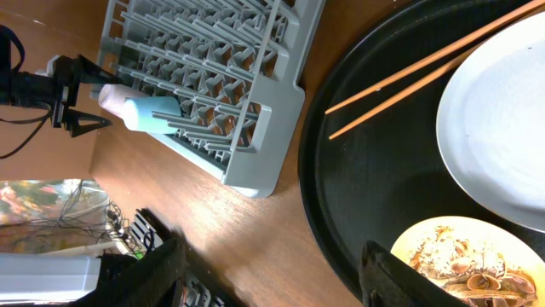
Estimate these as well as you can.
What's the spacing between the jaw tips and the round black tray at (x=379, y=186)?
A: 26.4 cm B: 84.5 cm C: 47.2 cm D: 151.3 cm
A
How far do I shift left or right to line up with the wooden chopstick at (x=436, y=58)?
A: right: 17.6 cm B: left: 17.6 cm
A
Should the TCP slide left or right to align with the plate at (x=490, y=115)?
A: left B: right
B
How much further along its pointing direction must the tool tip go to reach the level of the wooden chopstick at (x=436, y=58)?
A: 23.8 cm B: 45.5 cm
A
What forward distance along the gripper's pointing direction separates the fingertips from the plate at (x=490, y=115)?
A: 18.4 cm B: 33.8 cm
A
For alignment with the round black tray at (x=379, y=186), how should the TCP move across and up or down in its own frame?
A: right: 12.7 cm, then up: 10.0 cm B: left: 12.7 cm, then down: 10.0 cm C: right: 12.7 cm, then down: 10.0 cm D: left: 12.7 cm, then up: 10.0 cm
C
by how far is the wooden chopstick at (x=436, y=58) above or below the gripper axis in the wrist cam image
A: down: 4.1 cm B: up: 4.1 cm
B
